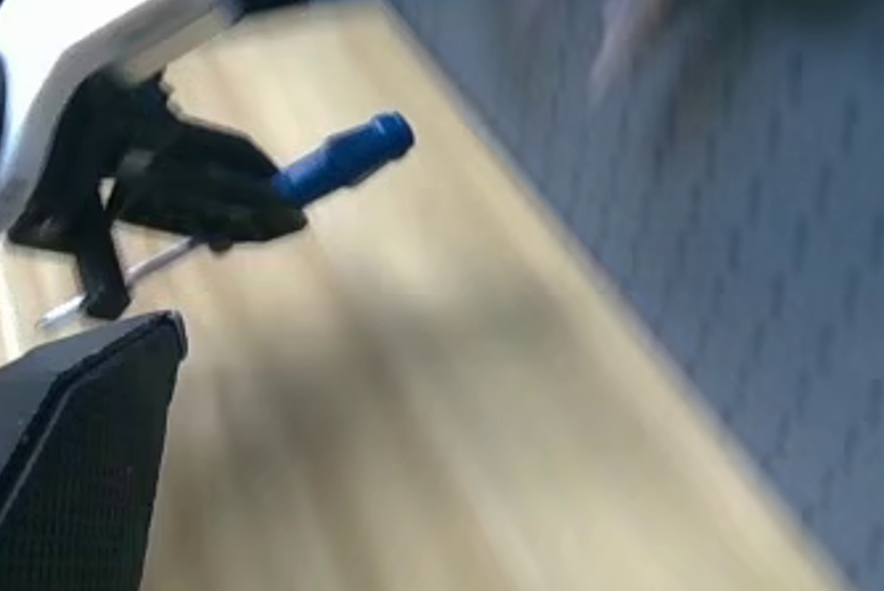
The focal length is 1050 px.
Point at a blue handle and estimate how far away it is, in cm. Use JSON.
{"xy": [353, 152], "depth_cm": 37.8}
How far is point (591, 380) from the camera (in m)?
0.43
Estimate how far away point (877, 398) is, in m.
0.32
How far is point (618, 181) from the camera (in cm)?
42.6
